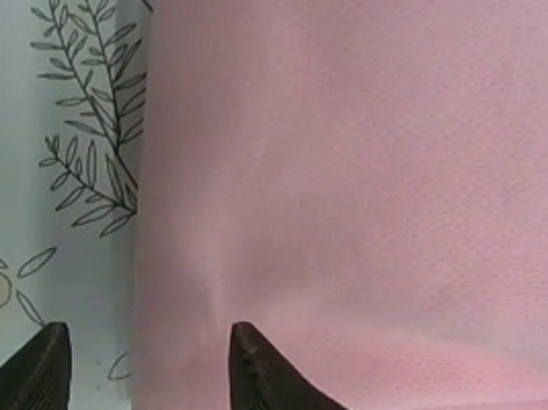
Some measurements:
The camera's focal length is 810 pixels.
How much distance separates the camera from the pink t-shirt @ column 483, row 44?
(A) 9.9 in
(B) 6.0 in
(B)
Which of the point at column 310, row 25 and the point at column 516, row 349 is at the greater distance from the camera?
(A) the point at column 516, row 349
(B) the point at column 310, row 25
(A)
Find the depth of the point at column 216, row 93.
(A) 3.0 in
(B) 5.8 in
(B)
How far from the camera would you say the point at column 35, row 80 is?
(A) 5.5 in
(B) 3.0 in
(A)
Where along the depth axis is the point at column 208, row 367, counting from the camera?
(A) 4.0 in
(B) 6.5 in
(B)
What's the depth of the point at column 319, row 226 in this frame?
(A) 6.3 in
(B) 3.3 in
(A)
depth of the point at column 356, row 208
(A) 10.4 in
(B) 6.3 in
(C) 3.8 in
(B)
